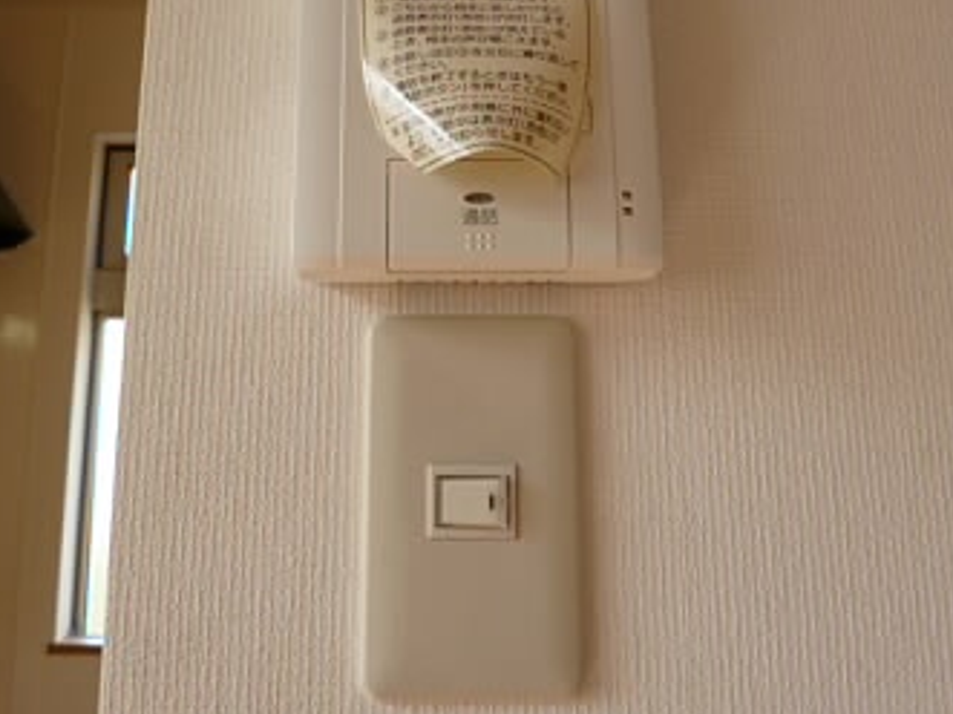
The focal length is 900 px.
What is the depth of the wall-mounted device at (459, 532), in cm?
28.7
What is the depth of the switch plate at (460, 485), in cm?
28.7
